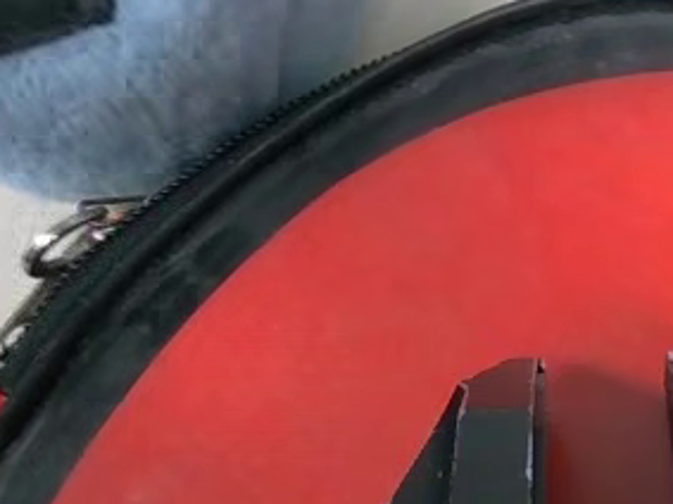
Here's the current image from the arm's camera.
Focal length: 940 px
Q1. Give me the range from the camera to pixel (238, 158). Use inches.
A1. 4.9 in

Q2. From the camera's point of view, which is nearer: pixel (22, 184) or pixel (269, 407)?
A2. pixel (269, 407)

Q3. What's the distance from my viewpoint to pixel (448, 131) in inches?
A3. 4.9 in

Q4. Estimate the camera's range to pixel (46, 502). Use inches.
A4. 4.3 in

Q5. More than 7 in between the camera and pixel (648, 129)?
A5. no

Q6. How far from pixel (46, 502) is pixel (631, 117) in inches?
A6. 3.4 in

